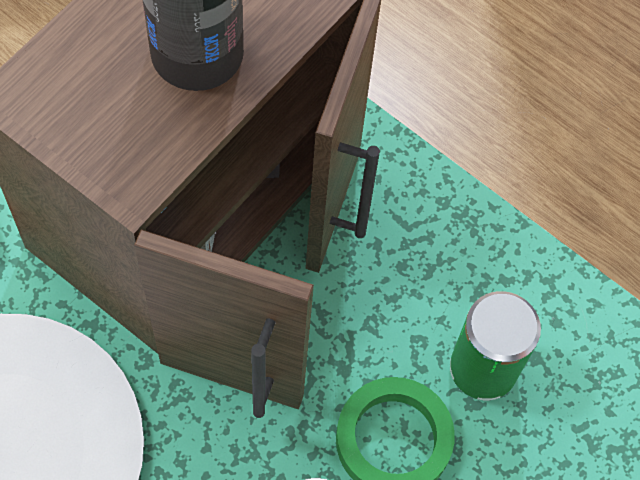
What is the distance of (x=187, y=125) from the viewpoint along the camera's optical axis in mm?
1048

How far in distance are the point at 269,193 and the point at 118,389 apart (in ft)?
0.818

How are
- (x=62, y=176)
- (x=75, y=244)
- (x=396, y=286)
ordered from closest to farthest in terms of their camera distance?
(x=62, y=176) → (x=75, y=244) → (x=396, y=286)

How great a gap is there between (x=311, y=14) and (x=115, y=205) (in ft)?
0.766

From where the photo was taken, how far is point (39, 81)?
3.475ft

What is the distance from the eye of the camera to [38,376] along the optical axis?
124.7cm

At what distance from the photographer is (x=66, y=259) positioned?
122.3 centimetres

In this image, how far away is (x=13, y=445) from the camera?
4.003ft

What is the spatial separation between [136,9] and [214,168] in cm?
16.7

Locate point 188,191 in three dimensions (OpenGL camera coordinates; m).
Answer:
(-0.117, 0.043, -1.174)

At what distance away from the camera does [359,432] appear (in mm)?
1242

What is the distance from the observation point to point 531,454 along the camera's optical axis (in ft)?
4.068

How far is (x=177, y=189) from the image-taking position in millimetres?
1028

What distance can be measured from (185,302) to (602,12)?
1438 mm

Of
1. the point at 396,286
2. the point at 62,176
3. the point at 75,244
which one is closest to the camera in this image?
the point at 62,176

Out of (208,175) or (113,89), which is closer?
(113,89)

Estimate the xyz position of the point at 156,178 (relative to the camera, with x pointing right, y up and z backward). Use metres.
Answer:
(-0.127, 0.048, -1.028)

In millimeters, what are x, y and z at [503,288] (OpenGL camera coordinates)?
(182, -48, -1308)

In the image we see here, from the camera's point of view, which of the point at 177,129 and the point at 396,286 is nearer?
the point at 177,129

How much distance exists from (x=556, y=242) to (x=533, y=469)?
0.774 ft

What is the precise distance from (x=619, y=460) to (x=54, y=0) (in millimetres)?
1413

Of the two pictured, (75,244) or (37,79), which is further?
(75,244)

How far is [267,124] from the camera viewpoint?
3.954 feet
